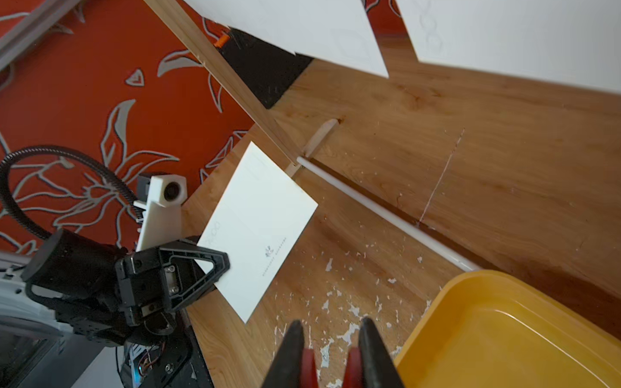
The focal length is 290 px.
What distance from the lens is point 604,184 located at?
0.299 m

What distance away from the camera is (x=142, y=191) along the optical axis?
1.167 ft

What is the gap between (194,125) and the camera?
78.7 centimetres

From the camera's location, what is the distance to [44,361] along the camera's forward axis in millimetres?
759

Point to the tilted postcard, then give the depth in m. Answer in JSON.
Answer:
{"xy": [258, 231], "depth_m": 0.310}

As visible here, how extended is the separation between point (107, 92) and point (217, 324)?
0.524 metres

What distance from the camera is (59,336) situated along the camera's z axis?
782 millimetres

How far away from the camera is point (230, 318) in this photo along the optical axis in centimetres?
50.8

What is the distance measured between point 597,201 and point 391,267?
0.242 meters

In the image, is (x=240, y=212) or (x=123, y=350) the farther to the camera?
(x=123, y=350)

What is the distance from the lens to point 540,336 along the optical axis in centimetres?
27.2

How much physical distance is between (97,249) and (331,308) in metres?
0.296

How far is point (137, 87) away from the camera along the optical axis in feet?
2.246

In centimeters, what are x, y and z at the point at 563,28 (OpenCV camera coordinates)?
(7.4, -4.5, 7.5)

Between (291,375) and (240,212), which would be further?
(240,212)

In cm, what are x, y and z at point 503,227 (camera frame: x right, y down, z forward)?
(23.6, 3.8, 33.9)

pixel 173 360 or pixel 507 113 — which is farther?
pixel 173 360

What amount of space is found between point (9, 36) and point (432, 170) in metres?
0.755
